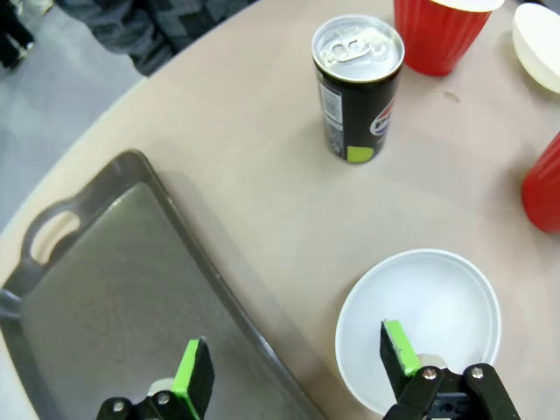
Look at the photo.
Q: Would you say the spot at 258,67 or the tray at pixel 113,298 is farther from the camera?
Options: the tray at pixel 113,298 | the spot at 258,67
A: the spot at 258,67
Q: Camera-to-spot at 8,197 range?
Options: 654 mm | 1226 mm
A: 1226 mm
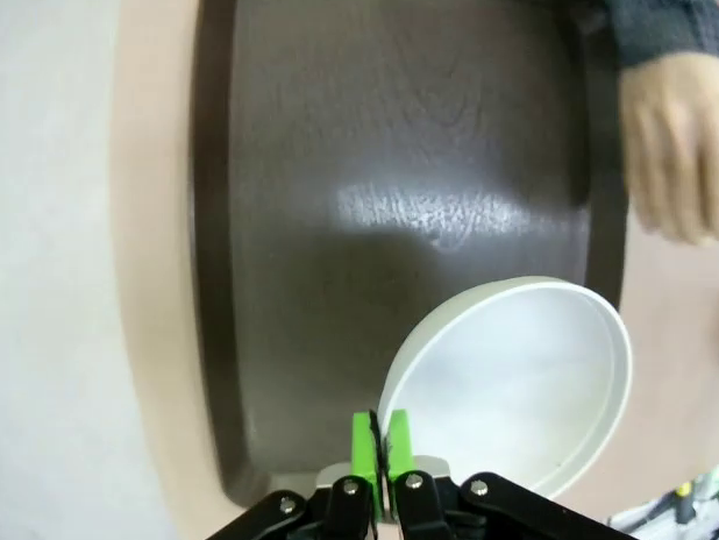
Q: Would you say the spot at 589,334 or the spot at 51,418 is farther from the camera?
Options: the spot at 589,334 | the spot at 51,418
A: the spot at 51,418
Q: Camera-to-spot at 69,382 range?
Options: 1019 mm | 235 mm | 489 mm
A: 235 mm
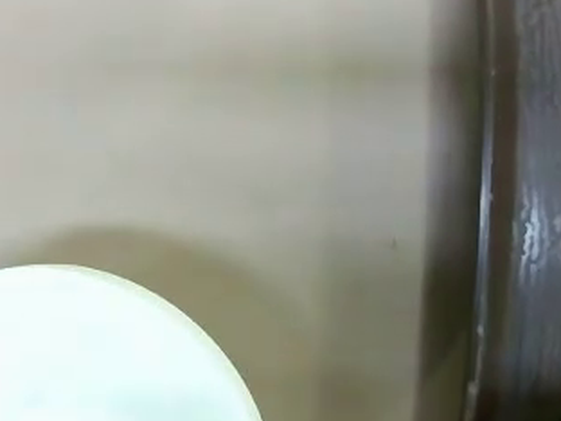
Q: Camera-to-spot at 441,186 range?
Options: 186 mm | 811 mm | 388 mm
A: 186 mm
